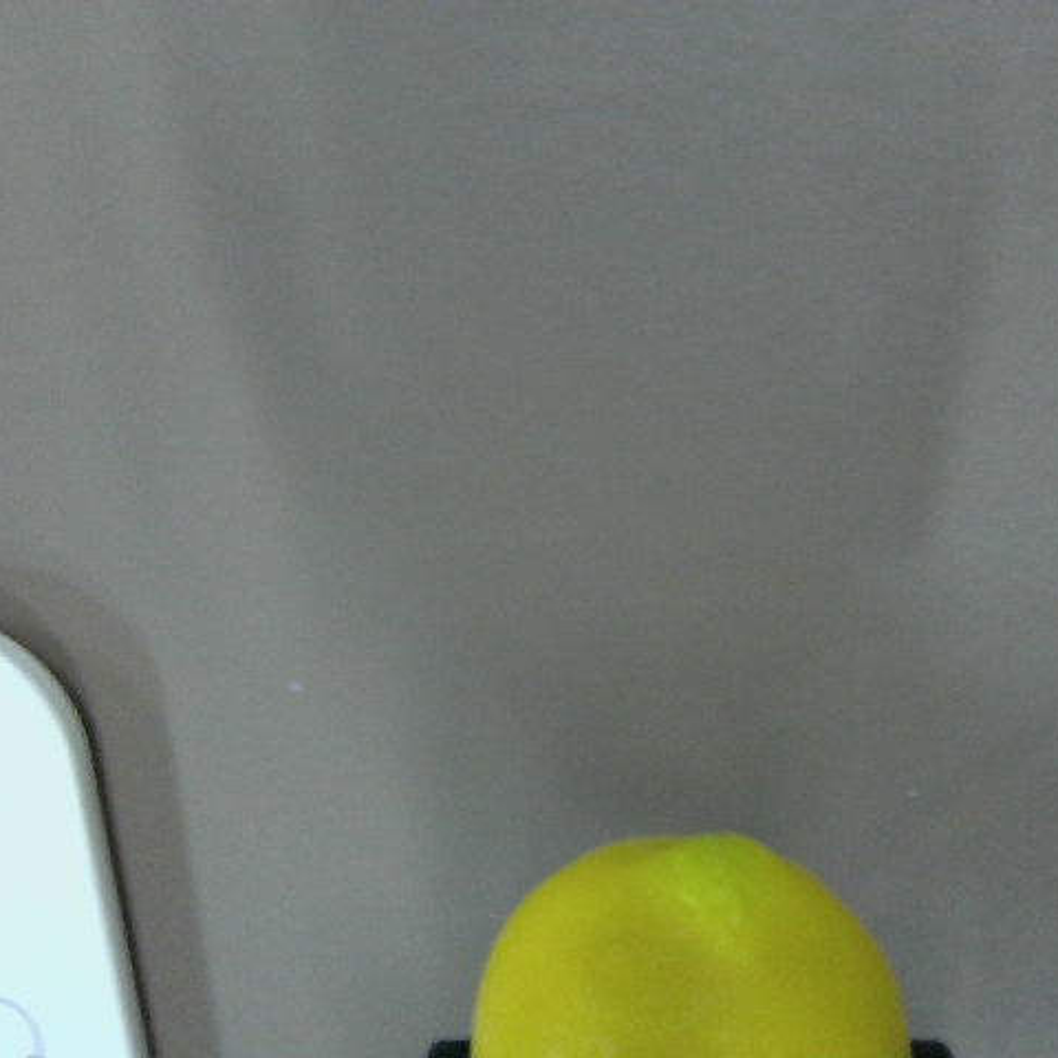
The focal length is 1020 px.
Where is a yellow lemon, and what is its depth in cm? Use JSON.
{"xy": [699, 946], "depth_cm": 13.3}
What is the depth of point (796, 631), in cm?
20.9
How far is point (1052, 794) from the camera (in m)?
0.210
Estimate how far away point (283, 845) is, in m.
0.249
